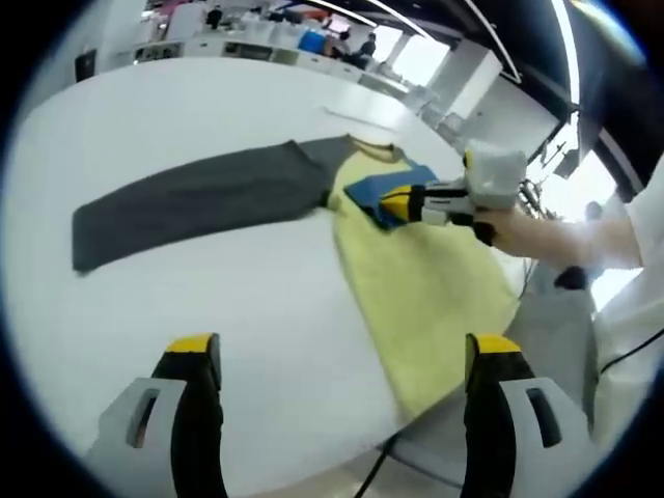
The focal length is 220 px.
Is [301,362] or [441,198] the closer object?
[301,362]

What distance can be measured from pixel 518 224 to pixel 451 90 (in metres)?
4.608

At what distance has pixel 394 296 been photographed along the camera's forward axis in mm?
220

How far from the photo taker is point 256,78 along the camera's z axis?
0.489 metres

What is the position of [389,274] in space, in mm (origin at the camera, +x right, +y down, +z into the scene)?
(53, 35, 235)

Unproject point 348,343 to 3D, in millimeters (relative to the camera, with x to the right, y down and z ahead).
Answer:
(6, 85, 170)

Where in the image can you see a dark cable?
(374, 472)

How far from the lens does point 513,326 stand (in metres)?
0.287

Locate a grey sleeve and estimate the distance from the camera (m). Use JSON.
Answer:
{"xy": [197, 197], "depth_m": 0.188}

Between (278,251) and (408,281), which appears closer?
(278,251)

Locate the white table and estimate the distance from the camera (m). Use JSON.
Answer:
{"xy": [209, 301], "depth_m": 0.142}

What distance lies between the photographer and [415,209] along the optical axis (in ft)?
0.867

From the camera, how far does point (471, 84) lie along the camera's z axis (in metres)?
2.818

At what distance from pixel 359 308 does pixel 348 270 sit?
0.040 meters

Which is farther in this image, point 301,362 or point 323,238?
point 323,238

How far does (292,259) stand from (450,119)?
4.150 meters

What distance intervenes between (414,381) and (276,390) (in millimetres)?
125

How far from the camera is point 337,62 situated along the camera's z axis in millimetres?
1789

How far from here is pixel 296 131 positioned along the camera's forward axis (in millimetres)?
348

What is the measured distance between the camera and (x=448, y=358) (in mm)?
197
